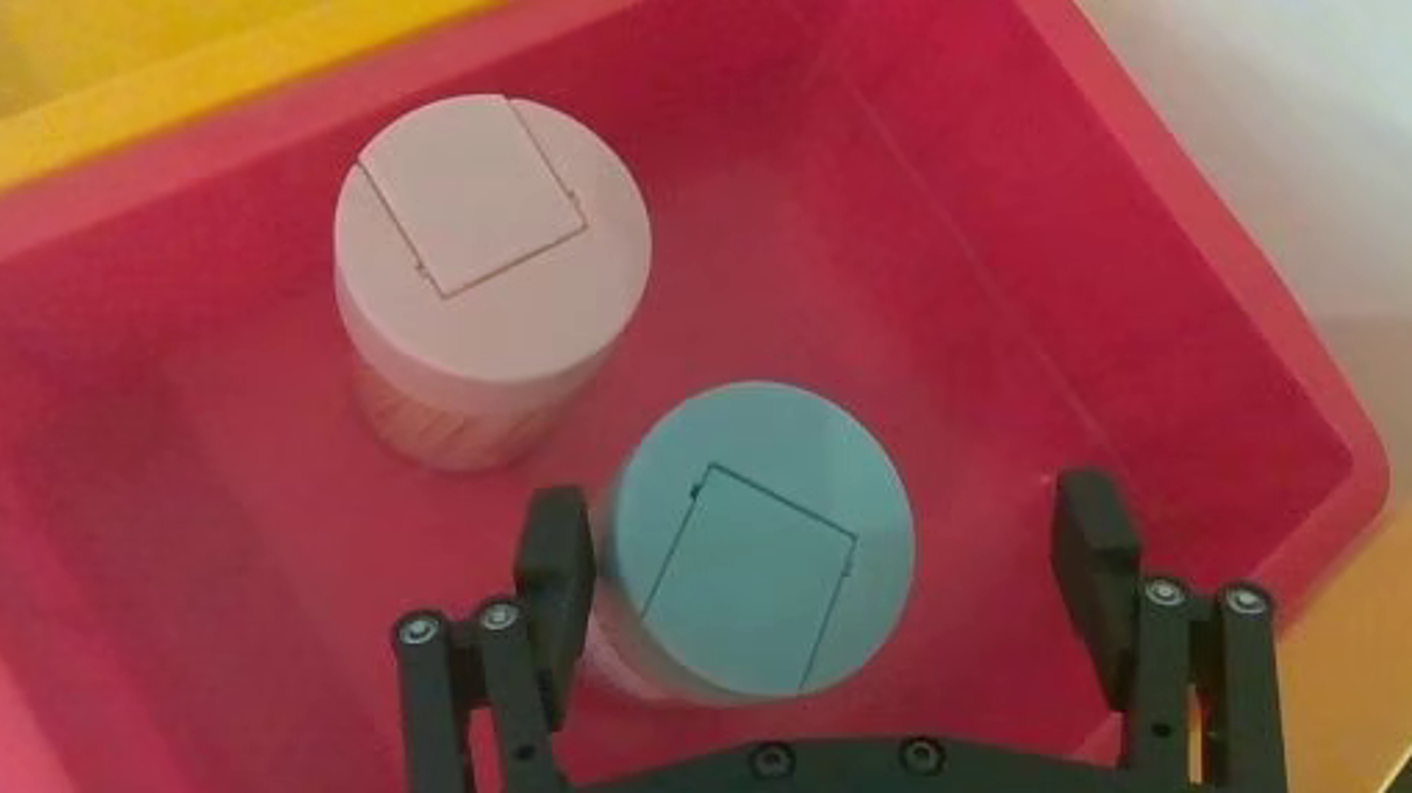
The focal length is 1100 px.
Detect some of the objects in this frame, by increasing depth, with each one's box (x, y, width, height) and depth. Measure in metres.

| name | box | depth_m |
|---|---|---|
| teal lid container | [591, 383, 324, 321] | 0.164 |
| pink lid container | [336, 94, 316, 375] | 0.172 |

